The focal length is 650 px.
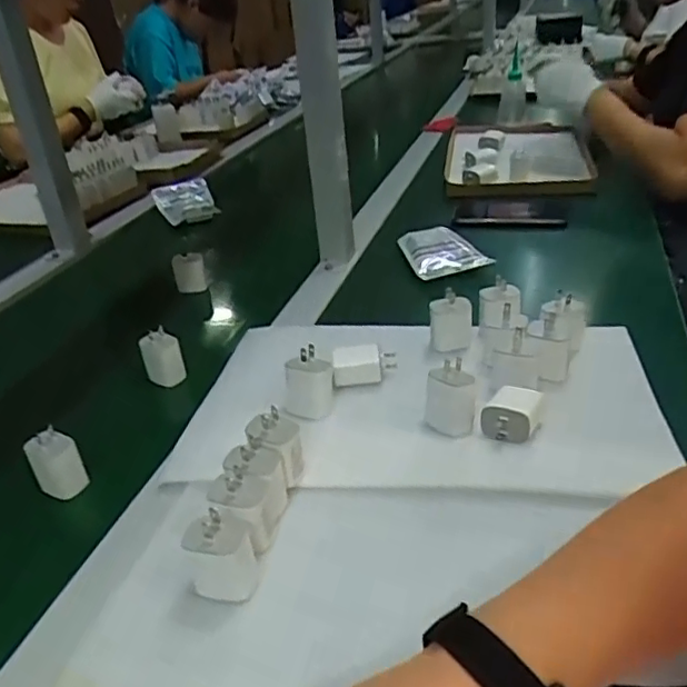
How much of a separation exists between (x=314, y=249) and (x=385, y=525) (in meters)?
0.509

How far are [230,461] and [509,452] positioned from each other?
0.219m

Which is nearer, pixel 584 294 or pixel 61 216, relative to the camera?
pixel 61 216

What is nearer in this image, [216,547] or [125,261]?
[216,547]

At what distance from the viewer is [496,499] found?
468mm

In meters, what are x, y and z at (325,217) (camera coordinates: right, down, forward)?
(-0.024, -0.167, 0.859)

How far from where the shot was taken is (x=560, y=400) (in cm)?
59.2

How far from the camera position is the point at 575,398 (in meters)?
0.589

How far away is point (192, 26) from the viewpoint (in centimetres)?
202.8

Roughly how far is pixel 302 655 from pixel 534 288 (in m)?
0.827

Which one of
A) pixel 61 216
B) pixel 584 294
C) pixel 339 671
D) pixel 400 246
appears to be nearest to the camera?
pixel 339 671

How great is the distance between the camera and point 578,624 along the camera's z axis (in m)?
0.293

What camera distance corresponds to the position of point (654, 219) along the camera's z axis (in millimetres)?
1051

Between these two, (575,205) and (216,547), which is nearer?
(216,547)

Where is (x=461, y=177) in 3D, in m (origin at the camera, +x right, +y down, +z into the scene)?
(0.200, -0.280, 1.094)

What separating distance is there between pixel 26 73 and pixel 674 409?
1234mm

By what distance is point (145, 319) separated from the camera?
1.091 m

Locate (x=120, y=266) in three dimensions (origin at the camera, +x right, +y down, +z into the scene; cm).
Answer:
(-37.0, -12.8, 107.5)

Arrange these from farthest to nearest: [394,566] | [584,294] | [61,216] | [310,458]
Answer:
[584,294]
[61,216]
[310,458]
[394,566]

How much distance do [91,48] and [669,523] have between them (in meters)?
1.820

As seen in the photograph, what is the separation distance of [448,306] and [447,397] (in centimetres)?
15.0

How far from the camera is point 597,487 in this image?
19.94 inches

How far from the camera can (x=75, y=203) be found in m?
0.996
